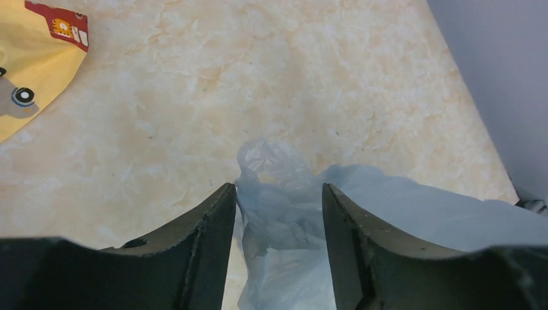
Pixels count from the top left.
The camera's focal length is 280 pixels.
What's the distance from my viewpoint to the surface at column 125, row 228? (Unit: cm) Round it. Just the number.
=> 33
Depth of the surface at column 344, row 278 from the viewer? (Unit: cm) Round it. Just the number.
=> 9
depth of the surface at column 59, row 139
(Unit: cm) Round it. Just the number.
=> 33
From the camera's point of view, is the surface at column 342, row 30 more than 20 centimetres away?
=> Yes
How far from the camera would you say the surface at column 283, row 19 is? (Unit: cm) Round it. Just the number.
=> 48
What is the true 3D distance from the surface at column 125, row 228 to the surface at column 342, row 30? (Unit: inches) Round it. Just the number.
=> 19
